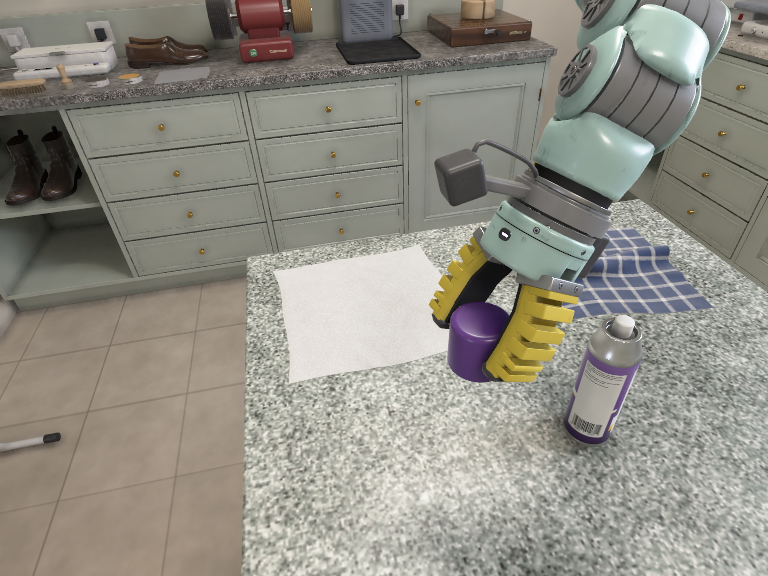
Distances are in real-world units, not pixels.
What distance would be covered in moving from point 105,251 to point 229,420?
117.9 centimetres

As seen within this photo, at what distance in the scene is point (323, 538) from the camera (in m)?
0.430

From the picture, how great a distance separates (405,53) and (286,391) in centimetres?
164.1

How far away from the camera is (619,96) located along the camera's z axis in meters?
0.273

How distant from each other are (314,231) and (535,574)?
183.9 centimetres

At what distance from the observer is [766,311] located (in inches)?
25.20

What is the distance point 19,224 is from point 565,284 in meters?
2.572

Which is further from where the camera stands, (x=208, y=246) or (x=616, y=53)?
(x=208, y=246)

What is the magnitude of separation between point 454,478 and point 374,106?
163.9 centimetres

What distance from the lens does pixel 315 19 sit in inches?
81.39

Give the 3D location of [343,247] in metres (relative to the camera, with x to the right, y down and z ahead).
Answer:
(-0.068, -0.068, 0.802)

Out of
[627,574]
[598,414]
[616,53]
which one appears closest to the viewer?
[616,53]

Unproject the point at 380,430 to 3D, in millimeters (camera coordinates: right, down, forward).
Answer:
(-4, 153, 517)

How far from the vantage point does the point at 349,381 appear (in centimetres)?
57.3

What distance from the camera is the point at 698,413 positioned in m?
0.518

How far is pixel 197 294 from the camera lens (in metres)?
2.152

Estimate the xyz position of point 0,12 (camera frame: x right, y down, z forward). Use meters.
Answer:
(-1.499, -1.077, 1.878)

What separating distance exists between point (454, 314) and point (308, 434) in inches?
9.81

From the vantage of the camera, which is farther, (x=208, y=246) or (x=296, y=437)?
(x=208, y=246)

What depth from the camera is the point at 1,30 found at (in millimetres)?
1857

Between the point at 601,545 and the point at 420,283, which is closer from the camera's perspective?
the point at 601,545

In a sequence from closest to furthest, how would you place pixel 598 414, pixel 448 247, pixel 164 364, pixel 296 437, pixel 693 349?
pixel 598 414, pixel 296 437, pixel 693 349, pixel 448 247, pixel 164 364

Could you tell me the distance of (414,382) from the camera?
1.863 feet
